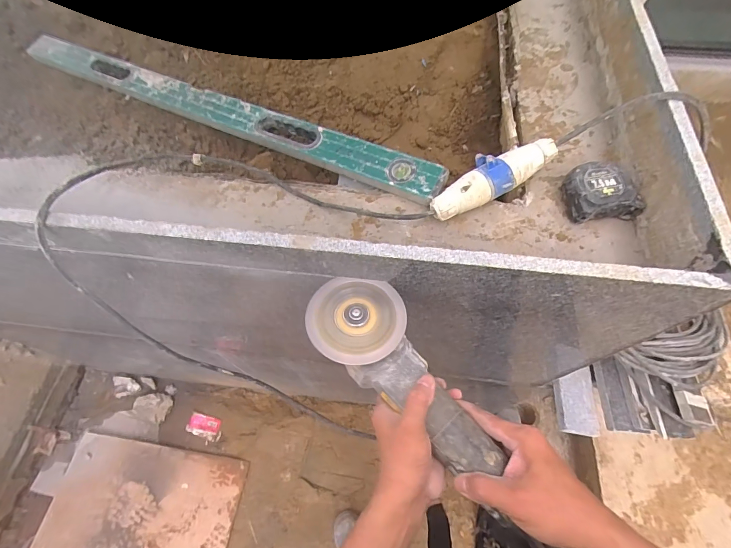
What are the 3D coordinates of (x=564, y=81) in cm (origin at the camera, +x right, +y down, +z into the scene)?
(35.7, -34.5, 64.3)

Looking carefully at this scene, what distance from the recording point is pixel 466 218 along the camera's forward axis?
1.686 feet

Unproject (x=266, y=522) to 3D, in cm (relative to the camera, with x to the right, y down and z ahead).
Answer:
(-32.8, 82.2, 118.8)

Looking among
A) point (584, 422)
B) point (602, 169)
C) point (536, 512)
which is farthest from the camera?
point (584, 422)

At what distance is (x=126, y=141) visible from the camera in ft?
2.039

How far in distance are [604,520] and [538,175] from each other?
441 millimetres

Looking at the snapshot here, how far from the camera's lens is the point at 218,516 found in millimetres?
1184

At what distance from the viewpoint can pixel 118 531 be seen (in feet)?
3.829

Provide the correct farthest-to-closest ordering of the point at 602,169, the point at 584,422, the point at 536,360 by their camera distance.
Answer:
the point at 584,422
the point at 536,360
the point at 602,169

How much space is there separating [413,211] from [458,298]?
0.156 m

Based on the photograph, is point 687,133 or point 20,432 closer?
point 687,133

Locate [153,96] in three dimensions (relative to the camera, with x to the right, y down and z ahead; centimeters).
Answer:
(-41.0, -34.5, 69.7)

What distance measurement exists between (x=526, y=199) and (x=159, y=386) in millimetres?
1459

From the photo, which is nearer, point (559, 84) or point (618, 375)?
point (559, 84)

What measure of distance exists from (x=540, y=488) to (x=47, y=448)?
165.7cm

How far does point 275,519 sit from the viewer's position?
119.1 centimetres

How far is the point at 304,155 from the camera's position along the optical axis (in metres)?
0.577

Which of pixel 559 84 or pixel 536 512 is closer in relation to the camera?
pixel 536 512

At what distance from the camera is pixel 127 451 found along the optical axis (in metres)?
1.276

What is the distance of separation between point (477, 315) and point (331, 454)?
102.3 centimetres

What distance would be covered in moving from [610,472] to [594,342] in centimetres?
106.7

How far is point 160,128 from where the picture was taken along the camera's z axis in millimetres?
695

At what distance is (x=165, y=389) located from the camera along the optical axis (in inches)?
54.46
